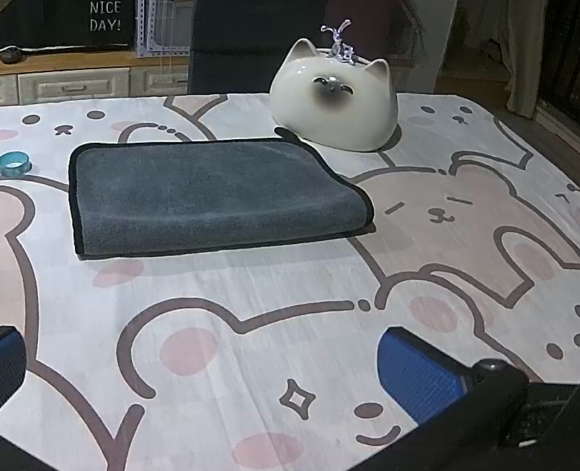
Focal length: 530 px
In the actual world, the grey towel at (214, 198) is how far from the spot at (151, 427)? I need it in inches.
10.5 inches.
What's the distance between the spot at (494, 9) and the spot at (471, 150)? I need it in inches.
111.5 inches.
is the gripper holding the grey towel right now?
No, the towel is lying on the table away from the gripper.
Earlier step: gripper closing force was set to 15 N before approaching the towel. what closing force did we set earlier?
The closing force was set to 15 N.
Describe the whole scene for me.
A grey cloth with black edging lies on a table covered by a white tablecloth with cartoon animal outlines. A glossy white cat-shaped ornament sits behind it, and a small teal ring-shaped object is at the left. Black gripper parts with blue pads show at the bottom, and there are pale drawers in the background.
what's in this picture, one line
A robot gripper's view of a table with a cartoon-print cloth, a dark-edged grey towel and a white cat-shaped ornament.
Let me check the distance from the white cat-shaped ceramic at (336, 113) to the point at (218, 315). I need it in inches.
13.4 inches.
